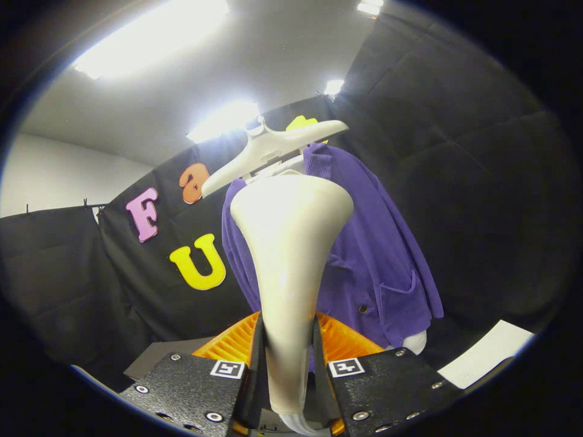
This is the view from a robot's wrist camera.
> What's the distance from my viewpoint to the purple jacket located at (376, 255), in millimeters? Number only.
352
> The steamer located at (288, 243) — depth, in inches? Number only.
4.8
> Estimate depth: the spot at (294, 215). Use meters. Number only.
0.125
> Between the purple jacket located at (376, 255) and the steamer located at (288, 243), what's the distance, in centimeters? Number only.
29.0
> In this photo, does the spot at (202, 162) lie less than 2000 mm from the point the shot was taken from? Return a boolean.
true
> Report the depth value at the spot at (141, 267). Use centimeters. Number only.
90.0
